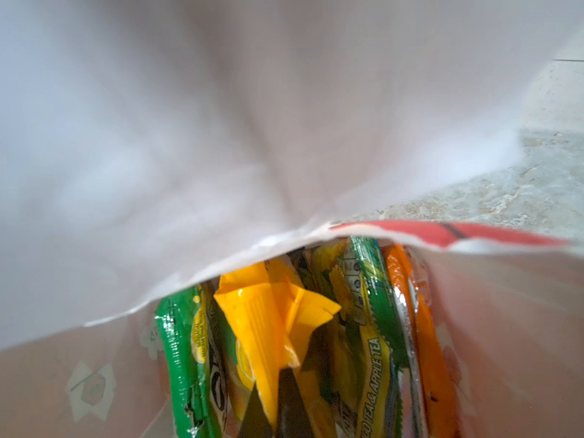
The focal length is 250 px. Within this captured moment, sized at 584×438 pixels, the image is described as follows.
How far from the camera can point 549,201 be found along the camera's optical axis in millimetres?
311

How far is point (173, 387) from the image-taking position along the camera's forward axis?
0.135 m

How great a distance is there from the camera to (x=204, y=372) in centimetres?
13.7

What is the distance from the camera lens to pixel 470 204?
320mm

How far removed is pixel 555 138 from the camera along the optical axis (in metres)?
0.360

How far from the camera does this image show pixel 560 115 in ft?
1.196

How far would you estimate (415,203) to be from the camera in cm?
33.0

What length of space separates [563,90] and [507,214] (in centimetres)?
17.3

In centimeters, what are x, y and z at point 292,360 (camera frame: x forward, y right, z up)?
(9.3, 0.0, -5.2)

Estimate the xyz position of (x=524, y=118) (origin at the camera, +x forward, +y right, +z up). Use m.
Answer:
(0.379, 0.324, 0.130)

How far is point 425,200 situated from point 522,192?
0.359 ft

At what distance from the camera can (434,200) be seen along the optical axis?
329mm

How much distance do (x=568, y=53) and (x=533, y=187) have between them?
144 millimetres
